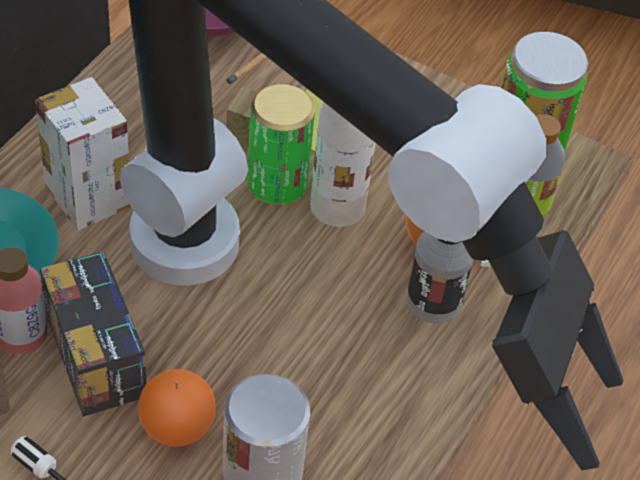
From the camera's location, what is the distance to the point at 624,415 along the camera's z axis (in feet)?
7.816

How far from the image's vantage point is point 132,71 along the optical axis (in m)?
1.591

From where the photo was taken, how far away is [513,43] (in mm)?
2974

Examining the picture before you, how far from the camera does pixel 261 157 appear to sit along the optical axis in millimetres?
1424

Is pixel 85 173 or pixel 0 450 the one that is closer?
pixel 0 450

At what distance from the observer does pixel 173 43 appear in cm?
118.8

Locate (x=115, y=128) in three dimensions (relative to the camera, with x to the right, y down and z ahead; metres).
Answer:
(-0.202, -0.110, 1.357)

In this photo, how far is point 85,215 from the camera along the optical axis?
1424mm

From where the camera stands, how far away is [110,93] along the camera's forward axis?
1.566 m

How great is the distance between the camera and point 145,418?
4.085 feet

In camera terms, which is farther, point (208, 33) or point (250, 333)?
point (208, 33)

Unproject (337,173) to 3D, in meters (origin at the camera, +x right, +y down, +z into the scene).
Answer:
(0.018, -0.068, 1.400)

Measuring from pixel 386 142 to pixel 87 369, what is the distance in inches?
14.50

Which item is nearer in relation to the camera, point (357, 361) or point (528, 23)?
point (357, 361)

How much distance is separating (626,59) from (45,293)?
1944 mm

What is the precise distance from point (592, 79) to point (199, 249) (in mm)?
1722

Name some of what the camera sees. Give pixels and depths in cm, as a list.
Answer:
- bottle (438,279): 133.7 cm
- screwdriver (34,458): 123.5 cm

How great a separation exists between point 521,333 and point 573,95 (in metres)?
0.464
